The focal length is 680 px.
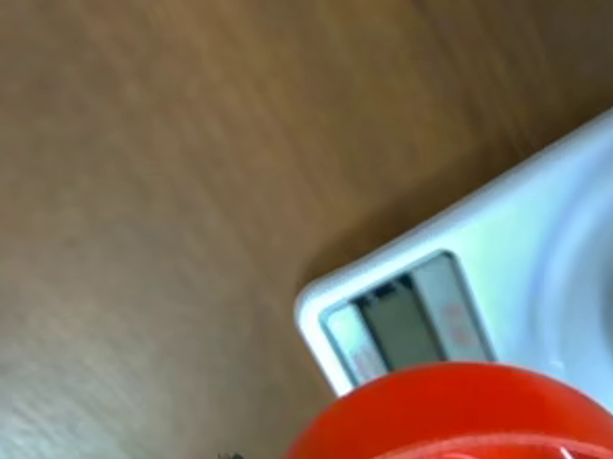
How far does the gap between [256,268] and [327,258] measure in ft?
0.092

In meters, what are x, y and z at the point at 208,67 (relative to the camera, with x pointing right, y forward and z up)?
(-0.032, 0.224, 0.053)

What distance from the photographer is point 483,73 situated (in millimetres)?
259

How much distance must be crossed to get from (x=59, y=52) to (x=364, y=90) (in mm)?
104

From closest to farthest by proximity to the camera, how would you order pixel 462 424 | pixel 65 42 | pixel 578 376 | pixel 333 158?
pixel 462 424
pixel 65 42
pixel 333 158
pixel 578 376

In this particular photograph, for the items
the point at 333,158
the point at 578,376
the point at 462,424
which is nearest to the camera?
the point at 462,424

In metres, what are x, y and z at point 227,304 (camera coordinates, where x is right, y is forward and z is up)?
(-0.030, 0.252, -0.028)

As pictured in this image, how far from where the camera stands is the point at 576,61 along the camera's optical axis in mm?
271

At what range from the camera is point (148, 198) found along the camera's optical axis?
23.0 cm

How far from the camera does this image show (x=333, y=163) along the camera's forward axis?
0.818ft

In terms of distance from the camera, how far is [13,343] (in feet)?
0.754

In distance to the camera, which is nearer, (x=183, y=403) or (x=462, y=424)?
(x=462, y=424)

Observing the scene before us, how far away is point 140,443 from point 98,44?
0.491 ft

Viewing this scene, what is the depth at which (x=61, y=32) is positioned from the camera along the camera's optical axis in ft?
0.675

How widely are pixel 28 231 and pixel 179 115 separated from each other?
0.063 metres

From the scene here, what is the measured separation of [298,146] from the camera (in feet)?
0.796

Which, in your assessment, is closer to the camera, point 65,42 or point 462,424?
point 462,424

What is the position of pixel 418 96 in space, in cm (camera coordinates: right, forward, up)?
(4.1, 25.3, 4.8)

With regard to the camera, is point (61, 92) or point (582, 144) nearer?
point (61, 92)

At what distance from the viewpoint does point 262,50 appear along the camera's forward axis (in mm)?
228

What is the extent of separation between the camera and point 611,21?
0.889 feet

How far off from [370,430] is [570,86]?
0.231 metres

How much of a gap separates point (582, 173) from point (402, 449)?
21.0 centimetres
